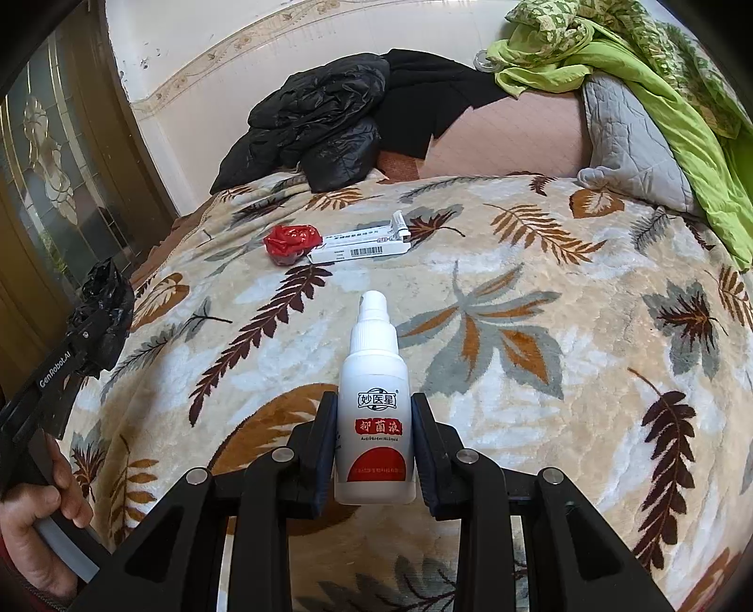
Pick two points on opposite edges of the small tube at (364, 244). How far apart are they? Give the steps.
Real size ~ 12.2 cm
Edge pixels: (311, 264), (408, 229)
Apparent size = sqrt((408 - 311)**2 + (264 - 229)**2) = 103 px
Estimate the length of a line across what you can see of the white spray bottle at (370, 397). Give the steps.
Real size ~ 2.8 cm
Edge pixels: (337, 399), (410, 396)
Apparent size = sqrt((410 - 337)**2 + (399 - 396)**2) = 73 px
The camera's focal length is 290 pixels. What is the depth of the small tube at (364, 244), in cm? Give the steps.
Depth = focal length * real size / apparent size = 290 * 12.2 / 103 = 34.3 cm
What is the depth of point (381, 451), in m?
0.091
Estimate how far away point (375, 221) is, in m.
0.398
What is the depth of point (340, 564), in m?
0.118
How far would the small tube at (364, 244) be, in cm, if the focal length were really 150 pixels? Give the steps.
Depth = focal length * real size / apparent size = 150 * 12.2 / 103 = 17.8 cm
